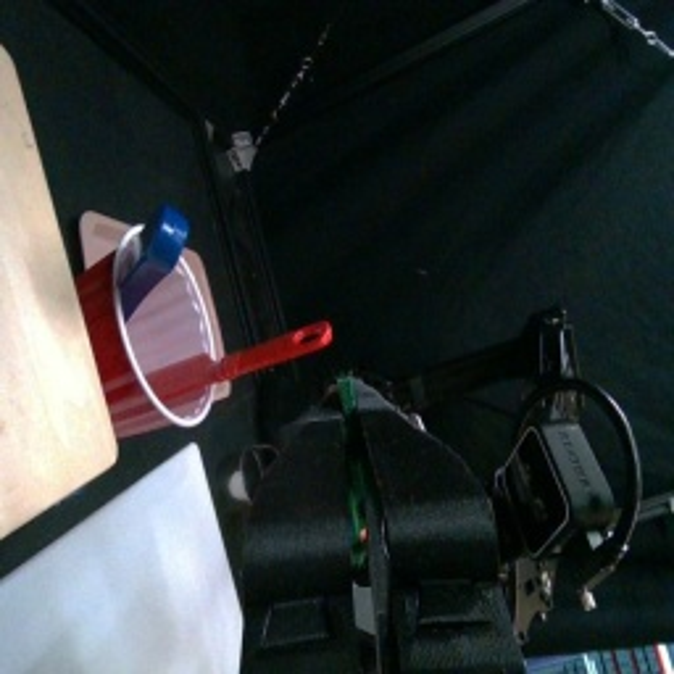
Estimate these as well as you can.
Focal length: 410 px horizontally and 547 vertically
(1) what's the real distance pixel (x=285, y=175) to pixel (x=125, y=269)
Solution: 66.2 centimeters
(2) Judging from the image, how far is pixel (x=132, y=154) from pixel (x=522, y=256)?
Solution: 66.2 centimeters
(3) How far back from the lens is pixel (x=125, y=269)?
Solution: 21.2 centimeters
